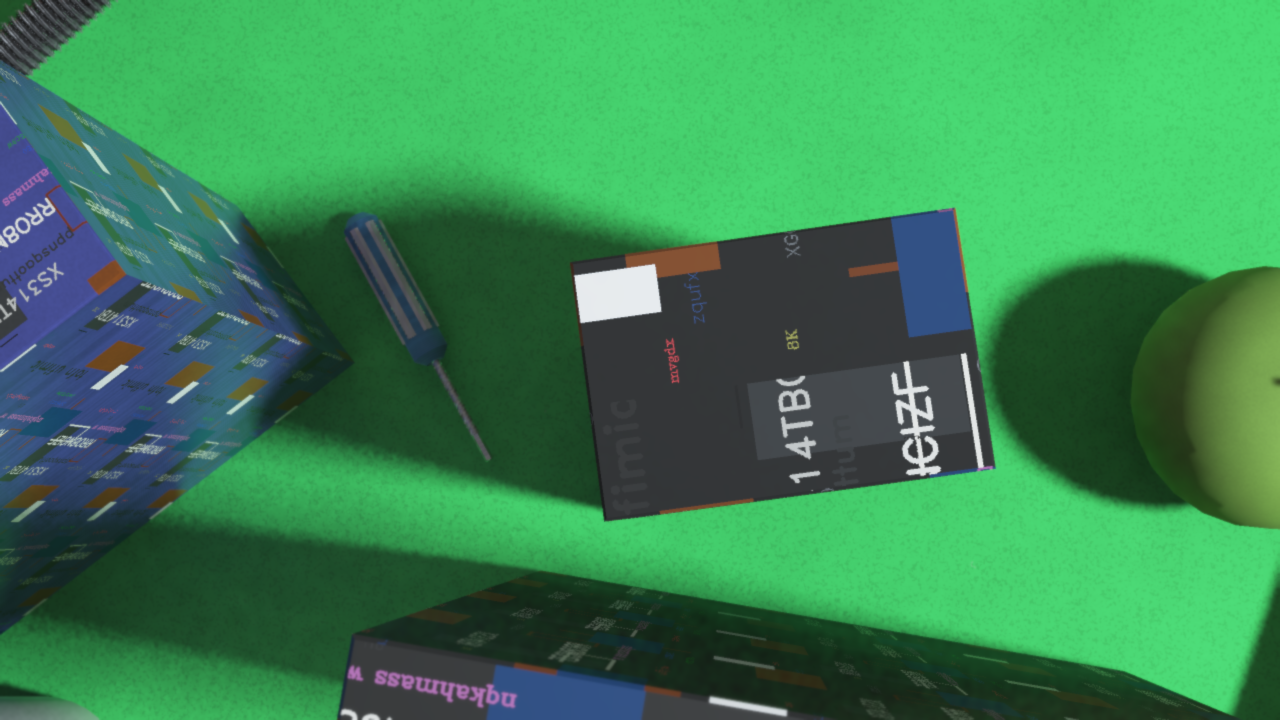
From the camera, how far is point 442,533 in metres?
0.561

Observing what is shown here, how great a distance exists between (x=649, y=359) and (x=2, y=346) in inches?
5.79

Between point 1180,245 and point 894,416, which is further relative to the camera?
point 1180,245

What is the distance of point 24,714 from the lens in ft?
1.655

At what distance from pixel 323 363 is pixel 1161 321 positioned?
269 millimetres

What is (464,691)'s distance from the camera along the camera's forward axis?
0.902 feet

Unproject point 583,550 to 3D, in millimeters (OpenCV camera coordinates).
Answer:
(-19, 65, 558)

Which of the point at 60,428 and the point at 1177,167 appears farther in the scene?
the point at 1177,167

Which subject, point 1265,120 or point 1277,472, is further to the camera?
point 1265,120

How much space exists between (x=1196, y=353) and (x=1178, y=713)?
0.128m

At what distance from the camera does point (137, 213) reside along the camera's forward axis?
16.04 inches

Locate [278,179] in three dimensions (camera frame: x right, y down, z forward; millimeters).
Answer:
(-127, -63, 575)

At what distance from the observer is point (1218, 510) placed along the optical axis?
19.75 inches

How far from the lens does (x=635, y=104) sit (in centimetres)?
57.1

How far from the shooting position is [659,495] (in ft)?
1.297

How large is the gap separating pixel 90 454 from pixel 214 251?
0.067 metres

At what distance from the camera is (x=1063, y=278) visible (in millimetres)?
557

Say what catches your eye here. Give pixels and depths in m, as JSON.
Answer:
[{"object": "screwdriver", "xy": [404, 305], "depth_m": 0.555}]
